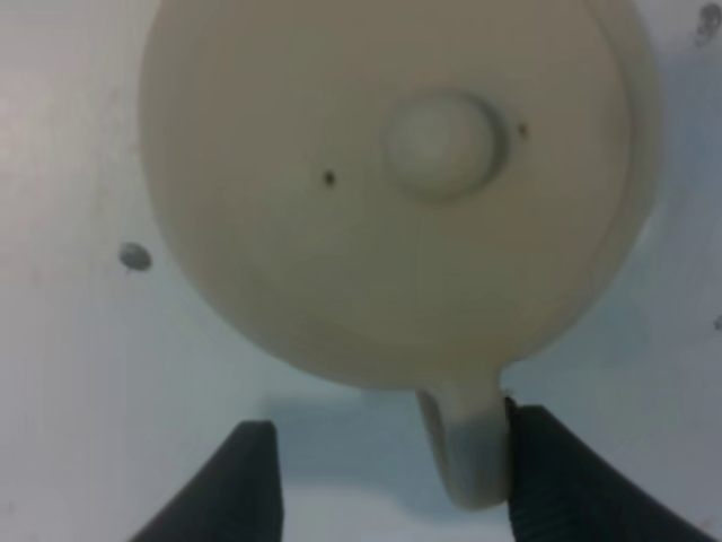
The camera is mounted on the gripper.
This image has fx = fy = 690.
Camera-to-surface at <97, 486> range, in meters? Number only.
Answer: 0.174
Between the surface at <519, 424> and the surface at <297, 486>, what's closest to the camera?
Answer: surface at <519, 424>
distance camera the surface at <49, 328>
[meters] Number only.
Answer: 0.164
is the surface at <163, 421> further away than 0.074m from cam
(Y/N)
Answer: Y
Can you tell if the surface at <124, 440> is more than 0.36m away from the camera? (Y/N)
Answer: N
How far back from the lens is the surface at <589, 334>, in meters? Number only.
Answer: 0.171
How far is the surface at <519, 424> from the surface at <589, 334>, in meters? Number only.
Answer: 0.068
